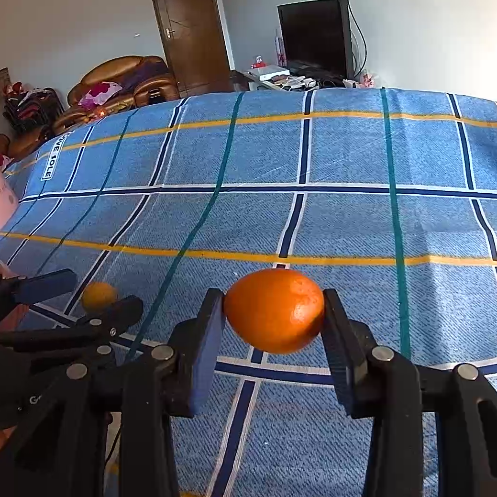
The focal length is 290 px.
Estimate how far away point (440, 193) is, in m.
0.220
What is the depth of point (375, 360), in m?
0.070
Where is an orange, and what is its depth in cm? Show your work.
Position in the image: (275, 309)
Opposite edges: (273, 268), (273, 353)
Size in pixels = 353 − 268 = 85 px
True size ≈ 3.1 cm
Depth = focal length × true size / size in pixels = 290 × 3.1 / 85 = 10.6 cm
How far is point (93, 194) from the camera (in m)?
0.305
